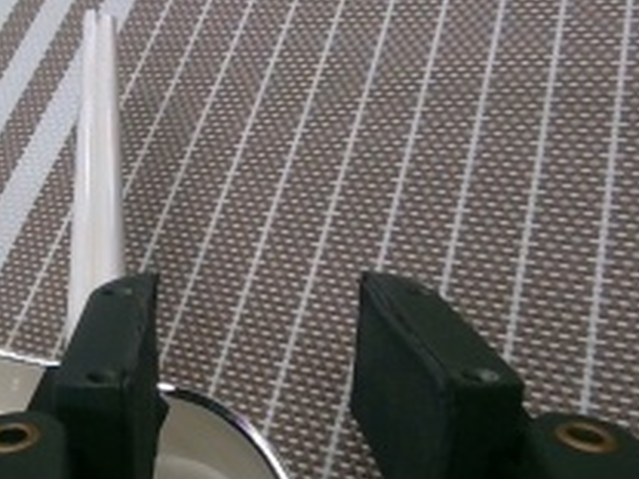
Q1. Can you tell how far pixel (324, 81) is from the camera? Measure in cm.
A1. approximately 16.6 centimeters

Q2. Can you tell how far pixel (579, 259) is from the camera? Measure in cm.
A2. approximately 13.1 centimeters

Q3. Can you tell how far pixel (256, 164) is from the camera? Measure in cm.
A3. approximately 15.6 centimeters

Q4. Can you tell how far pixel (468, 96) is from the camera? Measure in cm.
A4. approximately 15.6 centimeters

